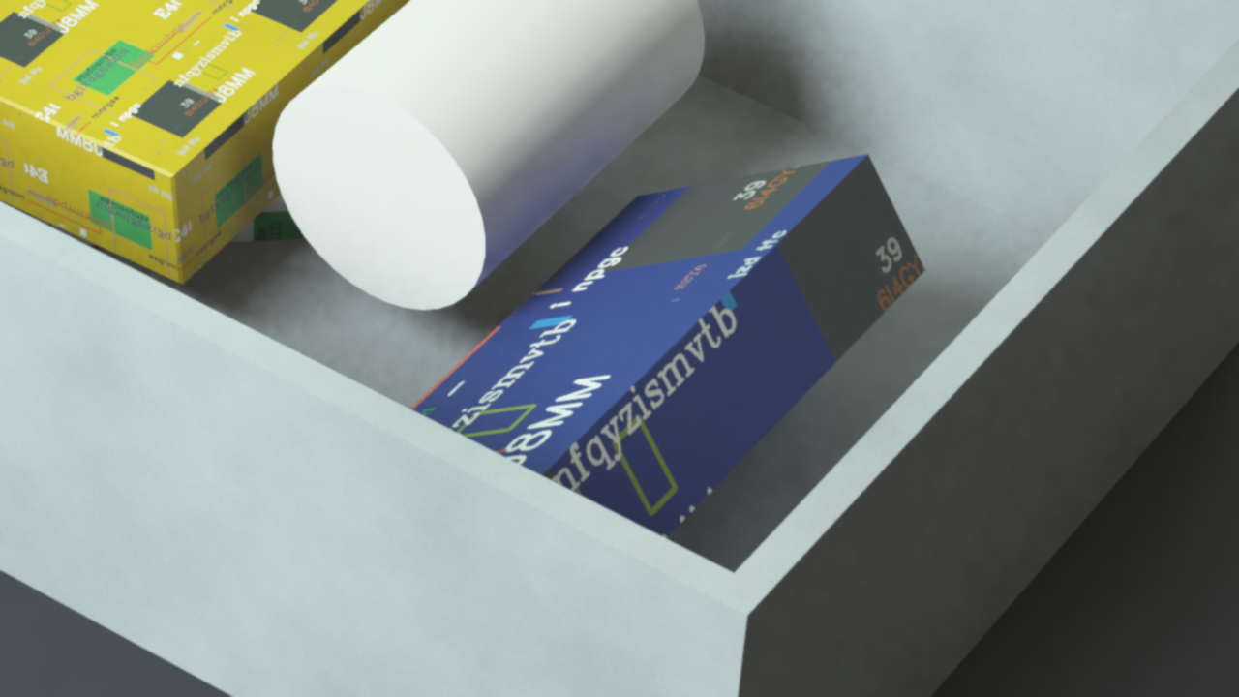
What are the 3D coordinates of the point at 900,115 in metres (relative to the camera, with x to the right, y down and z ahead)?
(0.083, -0.069, 1.365)

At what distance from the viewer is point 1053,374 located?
119.3cm

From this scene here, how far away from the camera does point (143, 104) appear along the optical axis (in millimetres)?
1271

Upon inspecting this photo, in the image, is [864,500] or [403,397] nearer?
[864,500]

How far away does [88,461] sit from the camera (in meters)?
1.182

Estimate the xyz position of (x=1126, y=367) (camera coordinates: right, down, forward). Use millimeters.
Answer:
(137, 5, 1246)

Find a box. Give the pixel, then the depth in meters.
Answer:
(683, 335), 1.192 meters

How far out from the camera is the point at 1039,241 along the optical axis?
4.447 ft

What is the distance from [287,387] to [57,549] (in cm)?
12.2

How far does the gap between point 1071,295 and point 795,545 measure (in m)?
0.132

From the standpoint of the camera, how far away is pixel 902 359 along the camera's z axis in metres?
1.313

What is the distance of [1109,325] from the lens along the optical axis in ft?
3.993

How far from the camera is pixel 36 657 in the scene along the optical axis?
3.965 feet

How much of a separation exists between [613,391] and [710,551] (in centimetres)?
8.7

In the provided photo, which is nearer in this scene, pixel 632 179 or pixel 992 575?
pixel 992 575

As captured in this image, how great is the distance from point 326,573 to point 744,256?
15.2 centimetres

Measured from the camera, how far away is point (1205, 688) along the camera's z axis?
122.8cm
